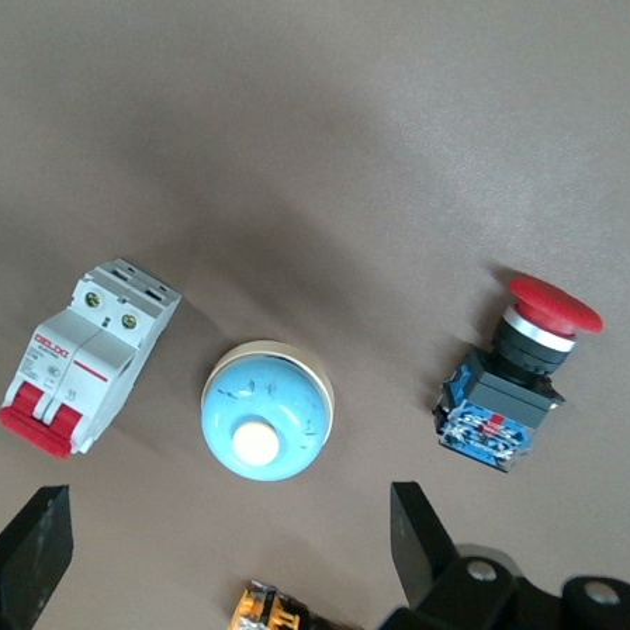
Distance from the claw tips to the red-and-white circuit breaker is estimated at 3.1 in.
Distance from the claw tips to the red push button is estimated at 5.1 in.
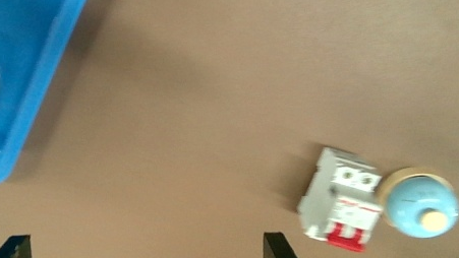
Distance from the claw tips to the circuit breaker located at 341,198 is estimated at 8.6 in.
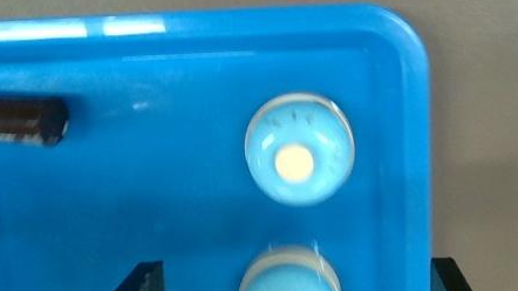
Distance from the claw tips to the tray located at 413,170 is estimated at 4.2 in.
